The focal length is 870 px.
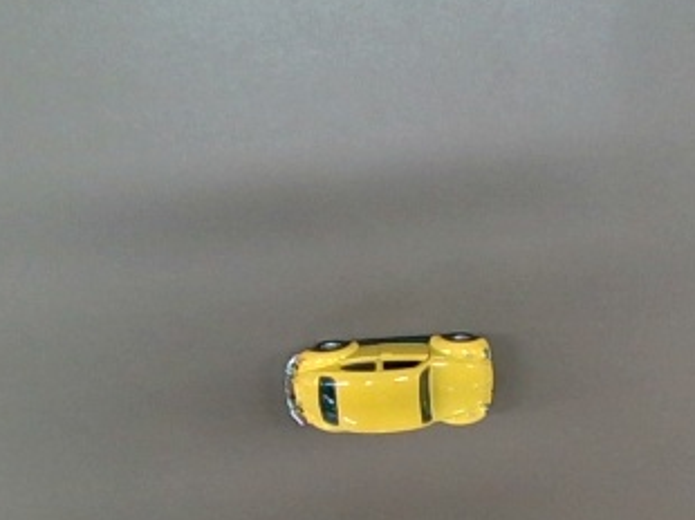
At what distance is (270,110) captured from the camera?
44.0cm

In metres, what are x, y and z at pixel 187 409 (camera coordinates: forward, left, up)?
(0.477, 0.086, -0.081)

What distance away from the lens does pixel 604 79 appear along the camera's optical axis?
43.1 cm

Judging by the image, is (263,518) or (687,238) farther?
(263,518)

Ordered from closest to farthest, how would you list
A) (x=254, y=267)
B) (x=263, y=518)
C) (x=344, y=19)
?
(x=344, y=19) < (x=254, y=267) < (x=263, y=518)

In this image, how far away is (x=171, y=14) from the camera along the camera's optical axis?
16.99 inches

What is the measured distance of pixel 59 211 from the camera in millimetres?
454

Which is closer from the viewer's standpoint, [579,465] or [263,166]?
[263,166]

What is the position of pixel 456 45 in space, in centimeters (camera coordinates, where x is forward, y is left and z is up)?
(43.0, -5.4, 10.4)

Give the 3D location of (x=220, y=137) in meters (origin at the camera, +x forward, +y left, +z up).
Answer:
(0.444, 0.062, 0.059)

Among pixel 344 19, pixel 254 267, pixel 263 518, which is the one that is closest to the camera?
pixel 344 19

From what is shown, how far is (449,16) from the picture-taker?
1.401 ft

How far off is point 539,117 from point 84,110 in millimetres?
223

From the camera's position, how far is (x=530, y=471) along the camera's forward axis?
479 mm

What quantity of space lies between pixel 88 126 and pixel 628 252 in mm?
281

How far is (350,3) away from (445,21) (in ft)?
0.150

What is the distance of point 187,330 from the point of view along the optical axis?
467 millimetres

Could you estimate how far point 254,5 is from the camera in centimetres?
42.9

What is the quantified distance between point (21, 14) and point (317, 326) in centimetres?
20.5

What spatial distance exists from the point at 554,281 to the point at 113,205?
0.230m

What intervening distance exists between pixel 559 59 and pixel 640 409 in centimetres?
19.5

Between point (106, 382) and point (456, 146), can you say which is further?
point (106, 382)

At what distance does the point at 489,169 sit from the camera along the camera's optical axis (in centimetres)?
44.3
